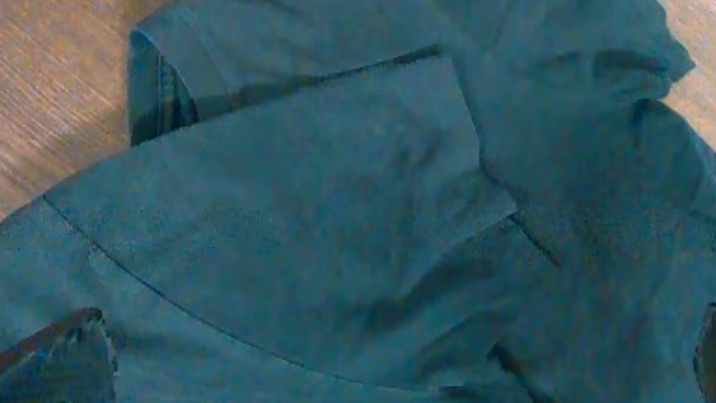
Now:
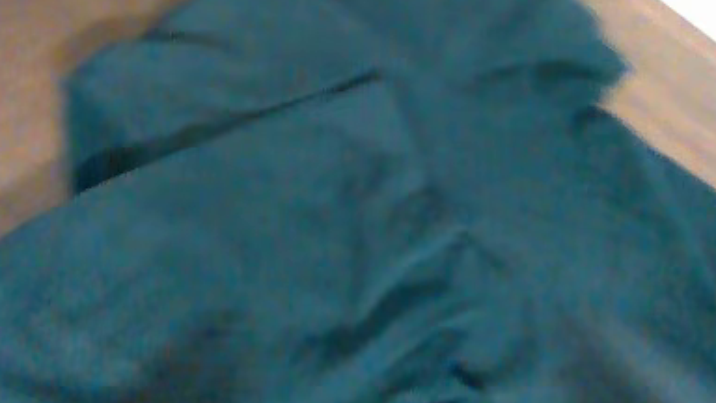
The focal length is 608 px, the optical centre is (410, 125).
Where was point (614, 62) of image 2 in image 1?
[675, 56]
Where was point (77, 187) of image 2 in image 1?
[138, 137]
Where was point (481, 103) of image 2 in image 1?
[540, 88]
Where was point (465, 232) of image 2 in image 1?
[513, 214]
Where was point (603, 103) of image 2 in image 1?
[661, 97]
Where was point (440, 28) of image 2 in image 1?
[504, 9]
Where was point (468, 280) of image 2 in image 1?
[514, 264]
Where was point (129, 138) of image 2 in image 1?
[192, 93]
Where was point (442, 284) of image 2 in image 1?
[488, 265]
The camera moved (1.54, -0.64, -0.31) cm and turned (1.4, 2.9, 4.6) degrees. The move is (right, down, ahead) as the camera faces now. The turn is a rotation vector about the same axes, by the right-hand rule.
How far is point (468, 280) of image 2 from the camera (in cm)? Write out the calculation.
Match in image 1: (514, 264)
Lens distortion: small
Corrected for the turn = (514, 264) rotated by (-1.4, -2.9, -4.6) degrees = (494, 271)
Shift in x = 494 − 468 = 26 px
Pixels from centre = 494 − 410 = 84 px
Depth = (focal length × move right − pixels from centre × move ahead) / shift = (608 × 1.54 − 84 × (-0.31)) / 26 = (936.32 − (-26.04)) / 26 = 962.36 / 26 = 37.0 cm
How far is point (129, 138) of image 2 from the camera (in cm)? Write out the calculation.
Match in image 1: (192, 93)
Lens distortion: small
Corrected for the turn = (192, 93) rotated by (-1.4, -2.9, -4.6) degrees = (155, 127)
Shift in x = 155 − 129 = 26 px
Pixels from centre = 155 − 410 = -255 px
Depth = (focal length × move right − pixels from centre × move ahead) / shift = (608 × 1.54 − (-255) × (-0.31)) / 26 = (936.32 − 79.05) / 26 = 857.27 / 26 = 33.0 cm
